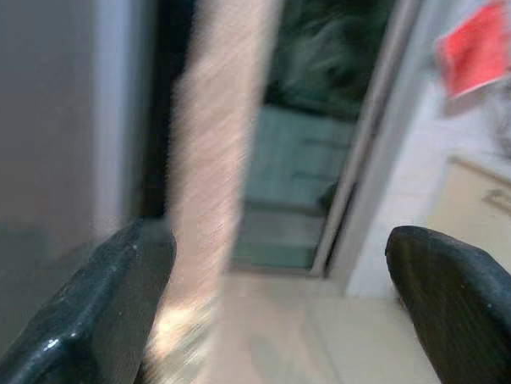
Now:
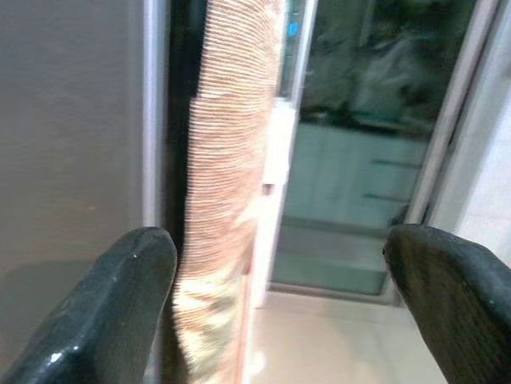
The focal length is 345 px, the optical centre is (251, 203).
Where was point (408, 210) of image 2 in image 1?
[337, 189]
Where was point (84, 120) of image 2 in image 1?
out of view
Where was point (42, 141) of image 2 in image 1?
out of view
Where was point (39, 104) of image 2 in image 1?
out of view
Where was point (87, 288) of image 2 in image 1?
on the gripper
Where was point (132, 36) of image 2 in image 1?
out of view
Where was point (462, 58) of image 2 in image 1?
[386, 44]
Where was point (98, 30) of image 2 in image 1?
out of view
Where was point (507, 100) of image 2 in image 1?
[423, 87]
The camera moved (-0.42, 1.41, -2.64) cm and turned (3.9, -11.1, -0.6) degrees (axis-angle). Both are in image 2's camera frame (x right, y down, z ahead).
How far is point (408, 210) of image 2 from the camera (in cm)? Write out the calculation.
Match in image 1: (337, 189)
Lens distortion: small
Without the rotation = (337, 189) rotated by (-3.9, 11.1, 0.6) degrees = (413, 214)
Parallax in x = 413 − 408 = 5 px, too small to triangulate
Depth by eye ≈ 141.6 cm
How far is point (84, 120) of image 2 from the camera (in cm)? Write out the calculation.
Match in image 1: out of view, so can't triangulate
Depth by eye ≈ 15.0 cm
